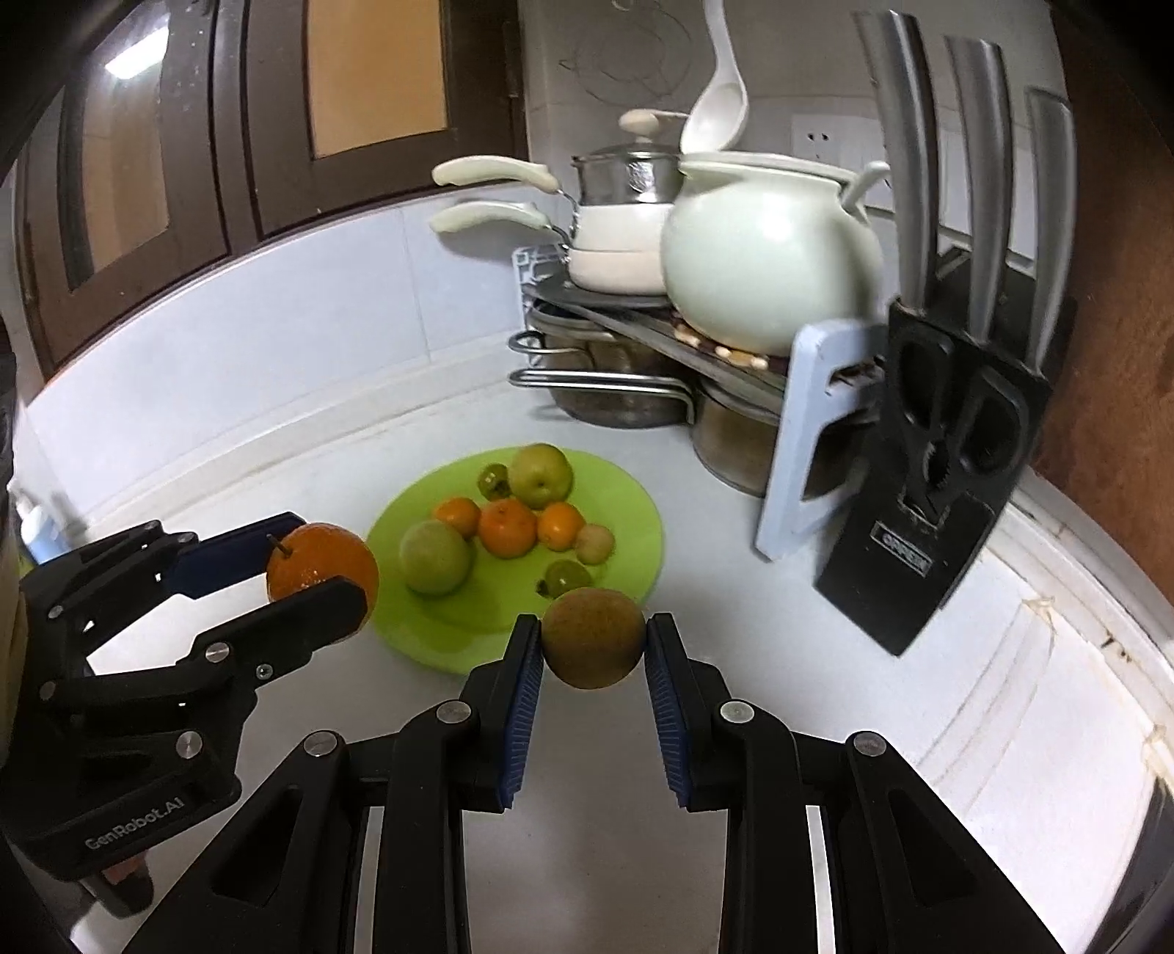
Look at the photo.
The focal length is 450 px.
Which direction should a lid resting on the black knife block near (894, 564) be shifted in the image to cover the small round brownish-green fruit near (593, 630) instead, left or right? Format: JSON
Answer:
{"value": "left"}
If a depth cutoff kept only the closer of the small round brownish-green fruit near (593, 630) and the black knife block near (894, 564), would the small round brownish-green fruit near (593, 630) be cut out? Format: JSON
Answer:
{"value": "no"}
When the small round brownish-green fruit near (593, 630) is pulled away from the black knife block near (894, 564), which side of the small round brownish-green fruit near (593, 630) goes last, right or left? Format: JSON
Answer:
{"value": "right"}
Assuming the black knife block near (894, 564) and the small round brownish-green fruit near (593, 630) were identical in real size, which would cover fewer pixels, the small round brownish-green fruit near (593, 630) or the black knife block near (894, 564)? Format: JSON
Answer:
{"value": "the black knife block"}
